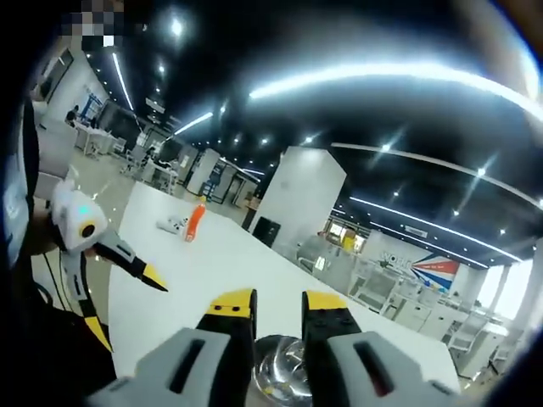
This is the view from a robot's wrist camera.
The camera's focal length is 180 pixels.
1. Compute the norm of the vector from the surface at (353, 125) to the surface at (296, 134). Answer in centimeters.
Just about 136.9 cm.
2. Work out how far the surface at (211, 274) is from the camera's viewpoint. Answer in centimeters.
60.2 cm.
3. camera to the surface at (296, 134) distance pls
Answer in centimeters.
Roughly 359.9 cm.
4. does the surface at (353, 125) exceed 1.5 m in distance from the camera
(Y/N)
Y
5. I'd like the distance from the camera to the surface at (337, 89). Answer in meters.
The surface at (337, 89) sits about 2.017 m away.
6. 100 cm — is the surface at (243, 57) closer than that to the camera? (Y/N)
N
